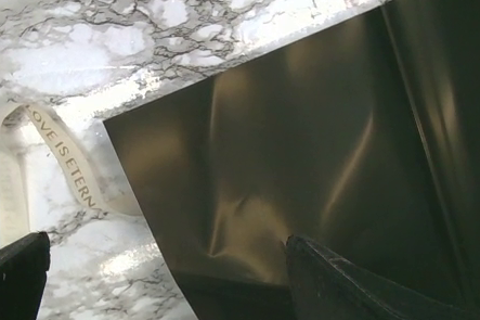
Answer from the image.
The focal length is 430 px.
Operator check: the marble left or right of TCP?

left

How should I move, left or right, to get my gripper in line with the cream ribbon?

left

How far ahead of the fingertips, along the gripper's axis, is the cream ribbon? Use centimetres. Roughly is fine. Just the number.

14

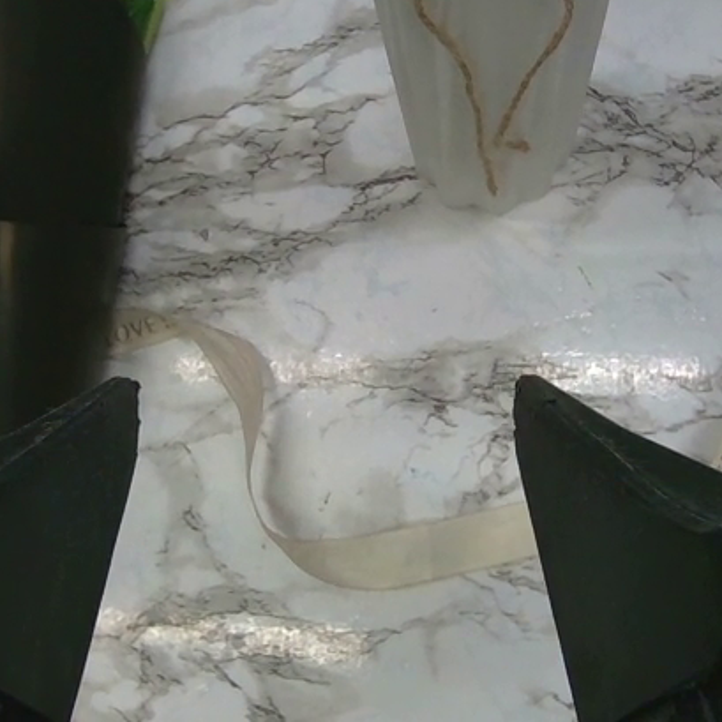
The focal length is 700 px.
Operator check: the cream ribbon at (422, 553) left or right of TCP?

right

How should I move, left or right, to get my gripper in line with the marble at (721, 232)?

right

How far ahead of the fingertips, along the gripper's axis, is the marble at (721, 232)? Use centimetres. Roughly is fine. Just the number.

16

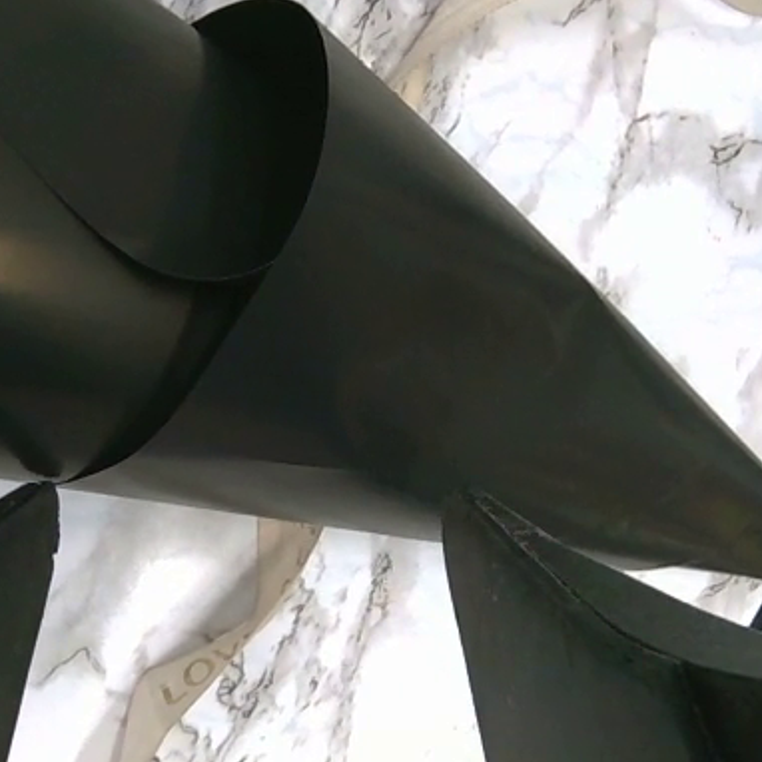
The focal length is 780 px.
Operator check: the marble left or right of TCP?

right

How far ahead of the fingertips, along the gripper's axis, is the marble? Use centimetres. Roughly is fine. Just the number.

14

